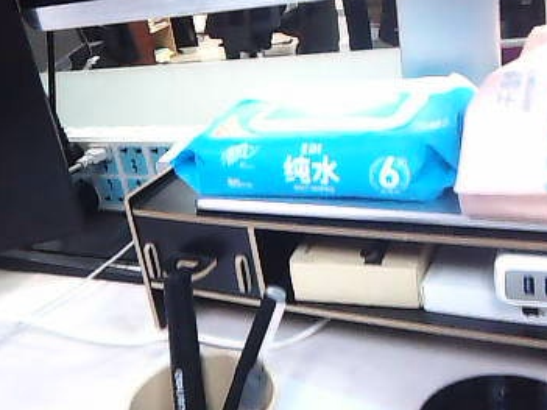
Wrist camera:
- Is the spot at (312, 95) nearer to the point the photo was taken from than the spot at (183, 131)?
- yes
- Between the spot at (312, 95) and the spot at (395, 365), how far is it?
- ~8.0 inches
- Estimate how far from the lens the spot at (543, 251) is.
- ~16.4 inches
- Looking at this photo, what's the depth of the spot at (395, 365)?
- ~19.4 inches
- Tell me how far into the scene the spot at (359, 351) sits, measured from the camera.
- ~20.2 inches
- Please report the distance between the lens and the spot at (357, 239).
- ~19.8 inches
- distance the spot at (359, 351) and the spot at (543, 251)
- ~6.1 inches
